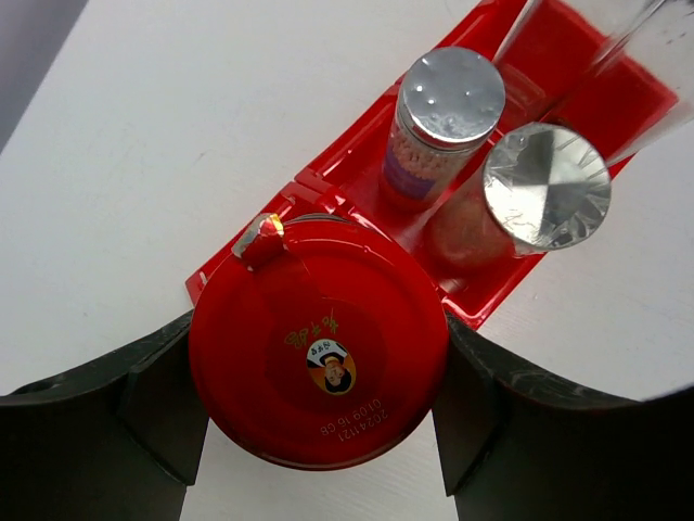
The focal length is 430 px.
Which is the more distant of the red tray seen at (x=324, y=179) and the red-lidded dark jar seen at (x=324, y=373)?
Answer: The red tray.
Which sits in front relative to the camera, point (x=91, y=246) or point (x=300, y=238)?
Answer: Point (x=300, y=238).
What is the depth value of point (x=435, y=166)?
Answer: Roughly 264 mm.
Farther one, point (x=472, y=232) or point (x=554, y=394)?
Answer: Point (x=472, y=232).
